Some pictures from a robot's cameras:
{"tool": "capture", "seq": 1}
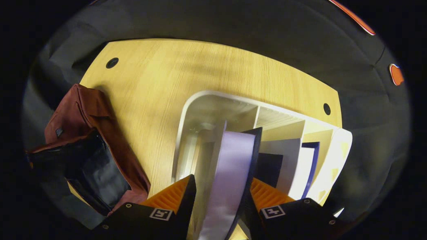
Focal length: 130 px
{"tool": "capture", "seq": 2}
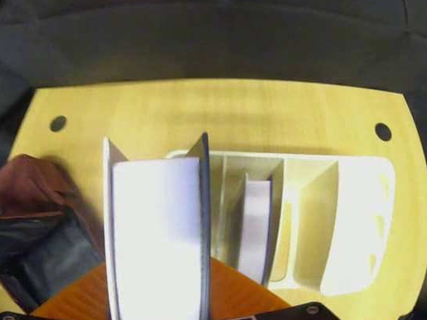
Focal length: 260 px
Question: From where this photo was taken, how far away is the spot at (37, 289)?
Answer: approximately 15.3 inches

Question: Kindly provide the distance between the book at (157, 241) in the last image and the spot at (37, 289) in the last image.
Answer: approximately 21.1 inches

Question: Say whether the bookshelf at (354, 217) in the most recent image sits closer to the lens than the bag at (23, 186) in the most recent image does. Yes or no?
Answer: yes

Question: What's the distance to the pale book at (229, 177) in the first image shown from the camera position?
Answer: approximately 3.6 inches

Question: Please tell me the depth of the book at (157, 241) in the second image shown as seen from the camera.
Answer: approximately 3.9 inches

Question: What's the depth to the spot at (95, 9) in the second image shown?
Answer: approximately 11.9 inches

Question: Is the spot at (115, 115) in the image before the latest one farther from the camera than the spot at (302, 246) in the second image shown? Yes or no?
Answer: no

